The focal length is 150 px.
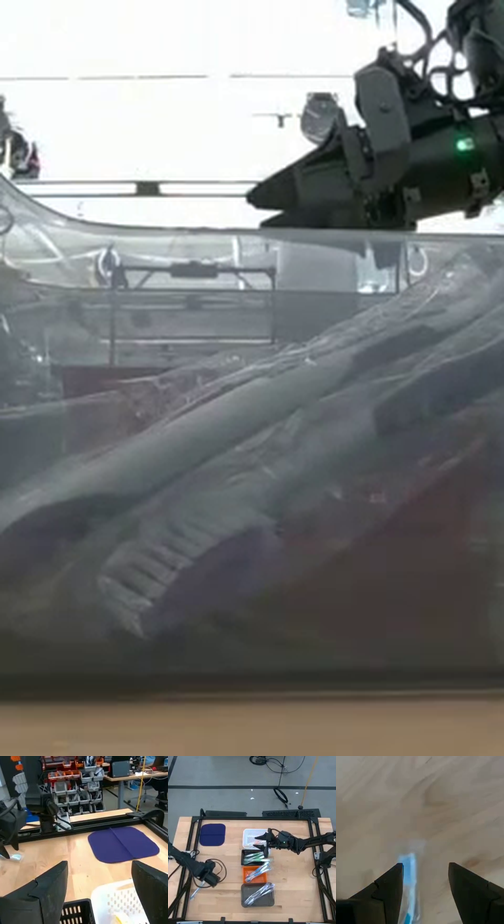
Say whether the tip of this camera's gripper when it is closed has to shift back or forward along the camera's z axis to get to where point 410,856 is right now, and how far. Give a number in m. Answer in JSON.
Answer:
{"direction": "forward", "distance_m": 0.038}

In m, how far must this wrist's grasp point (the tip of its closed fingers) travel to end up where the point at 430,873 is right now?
0.045

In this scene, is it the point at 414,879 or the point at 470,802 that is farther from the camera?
the point at 414,879

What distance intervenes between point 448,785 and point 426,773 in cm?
2.1

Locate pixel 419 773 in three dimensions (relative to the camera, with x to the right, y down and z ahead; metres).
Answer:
(-0.001, -0.056, 0.128)

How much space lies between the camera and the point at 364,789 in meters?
0.133

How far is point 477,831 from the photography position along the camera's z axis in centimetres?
13.9

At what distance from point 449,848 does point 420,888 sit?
0.172 feet

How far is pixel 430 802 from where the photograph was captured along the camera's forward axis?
134 millimetres

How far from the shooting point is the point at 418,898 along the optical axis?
16.0 cm

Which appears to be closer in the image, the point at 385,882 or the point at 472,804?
the point at 385,882

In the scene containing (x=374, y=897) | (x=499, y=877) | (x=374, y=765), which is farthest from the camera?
(x=499, y=877)

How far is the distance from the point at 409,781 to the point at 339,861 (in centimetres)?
10.8

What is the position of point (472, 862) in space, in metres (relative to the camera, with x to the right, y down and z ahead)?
(0.050, 0.022, 0.147)

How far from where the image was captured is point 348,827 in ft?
0.470

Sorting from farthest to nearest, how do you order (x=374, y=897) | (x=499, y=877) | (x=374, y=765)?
(x=499, y=877) > (x=374, y=765) > (x=374, y=897)

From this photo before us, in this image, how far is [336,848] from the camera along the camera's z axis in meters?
0.149

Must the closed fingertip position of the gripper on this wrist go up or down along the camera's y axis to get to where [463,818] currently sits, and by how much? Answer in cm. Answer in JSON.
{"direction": "up", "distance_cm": 3.9}

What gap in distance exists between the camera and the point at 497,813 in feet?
0.439

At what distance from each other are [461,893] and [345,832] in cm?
11.9

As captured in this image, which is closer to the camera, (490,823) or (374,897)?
(374,897)

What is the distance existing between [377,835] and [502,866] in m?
0.123

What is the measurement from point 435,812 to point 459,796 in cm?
2.4

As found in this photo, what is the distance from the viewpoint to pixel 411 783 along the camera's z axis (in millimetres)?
130

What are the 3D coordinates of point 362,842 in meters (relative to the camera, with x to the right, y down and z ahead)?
(-0.057, 0.003, 0.146)

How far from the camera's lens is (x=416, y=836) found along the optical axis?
5.61 inches

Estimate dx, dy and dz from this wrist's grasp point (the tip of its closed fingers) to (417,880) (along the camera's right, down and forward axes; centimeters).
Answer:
(-0.6, 2.1, 4.5)
